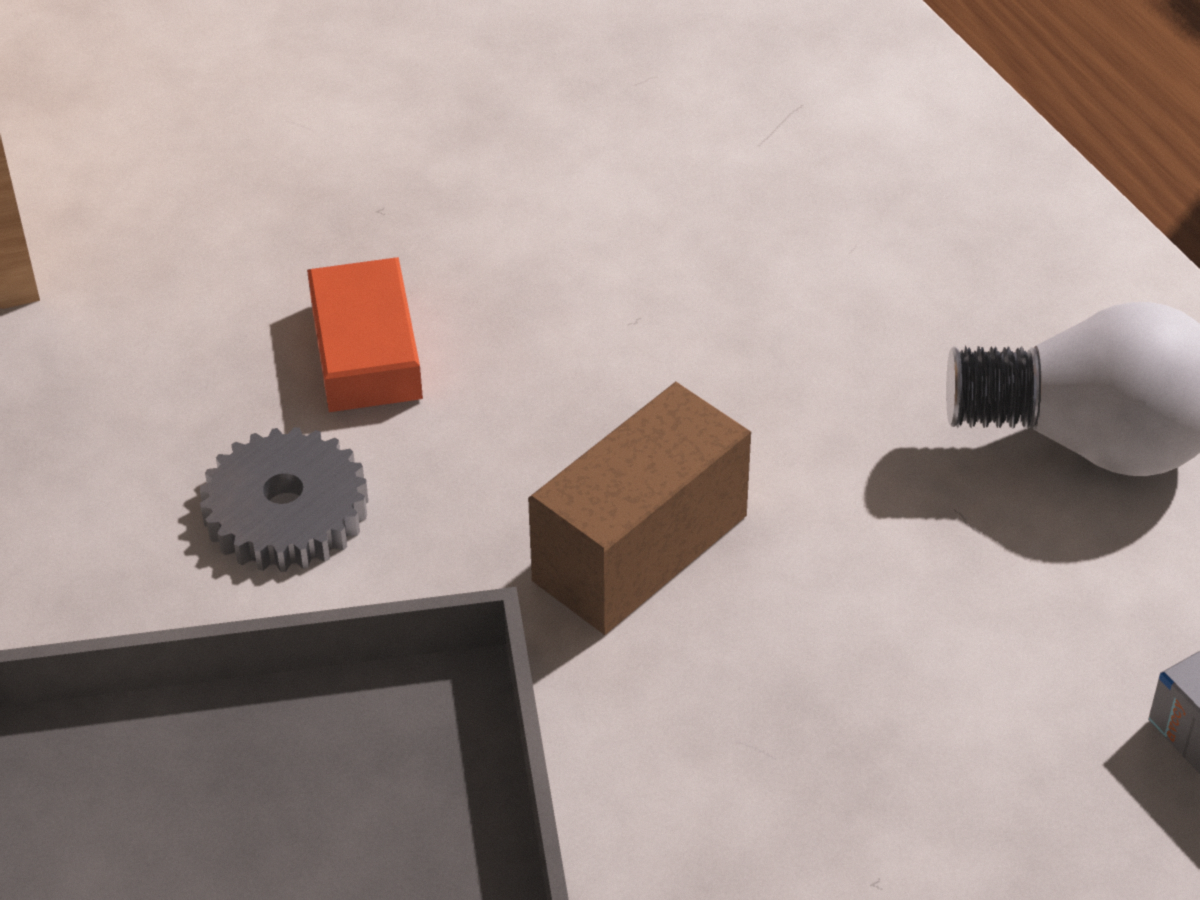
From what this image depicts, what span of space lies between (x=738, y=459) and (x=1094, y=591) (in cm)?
11.4

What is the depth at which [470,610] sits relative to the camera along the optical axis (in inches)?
29.08

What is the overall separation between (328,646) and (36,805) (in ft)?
0.306

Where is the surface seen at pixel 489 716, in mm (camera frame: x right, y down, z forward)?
(-32, 77, 735)

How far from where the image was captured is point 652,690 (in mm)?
745

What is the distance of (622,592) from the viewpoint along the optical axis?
751 mm

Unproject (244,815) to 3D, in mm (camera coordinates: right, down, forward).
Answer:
(-99, 102, 713)

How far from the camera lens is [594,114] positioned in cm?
91.6

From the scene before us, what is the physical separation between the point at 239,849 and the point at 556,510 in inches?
5.17

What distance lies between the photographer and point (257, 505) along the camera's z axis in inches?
30.76

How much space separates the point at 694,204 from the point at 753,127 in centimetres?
4.6

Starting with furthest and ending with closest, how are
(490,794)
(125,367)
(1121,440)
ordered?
(125,367) → (1121,440) → (490,794)

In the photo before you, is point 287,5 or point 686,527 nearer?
point 686,527

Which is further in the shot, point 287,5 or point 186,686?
point 287,5

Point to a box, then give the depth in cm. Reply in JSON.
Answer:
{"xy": [639, 506], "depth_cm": 73.9}

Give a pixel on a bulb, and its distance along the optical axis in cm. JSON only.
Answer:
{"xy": [1094, 388], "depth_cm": 76.7}

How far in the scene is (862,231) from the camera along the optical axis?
87.4cm

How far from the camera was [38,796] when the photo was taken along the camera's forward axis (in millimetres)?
718

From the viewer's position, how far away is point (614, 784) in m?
0.723
